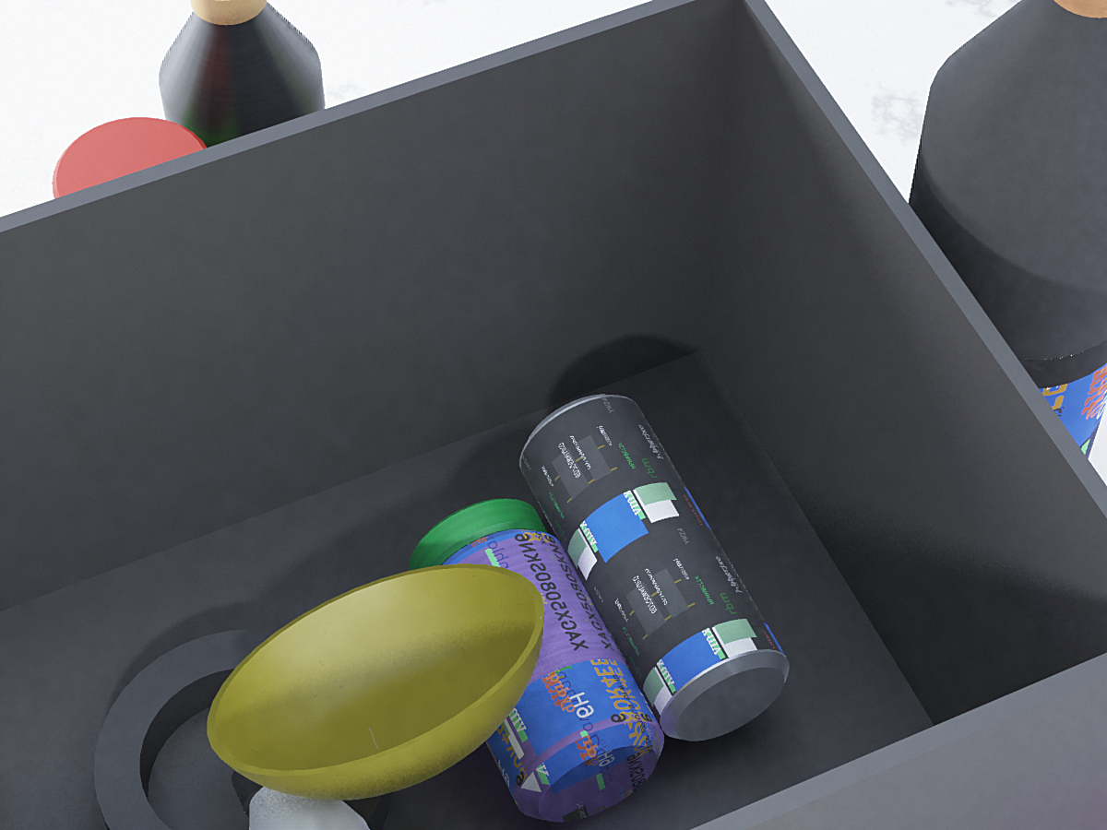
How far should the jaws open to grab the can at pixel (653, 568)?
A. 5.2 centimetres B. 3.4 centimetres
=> A
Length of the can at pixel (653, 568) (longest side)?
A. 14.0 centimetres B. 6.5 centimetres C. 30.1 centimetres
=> A
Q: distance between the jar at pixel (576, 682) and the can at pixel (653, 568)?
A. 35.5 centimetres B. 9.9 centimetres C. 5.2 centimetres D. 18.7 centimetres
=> C
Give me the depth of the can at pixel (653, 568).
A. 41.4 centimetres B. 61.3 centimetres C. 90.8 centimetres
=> C
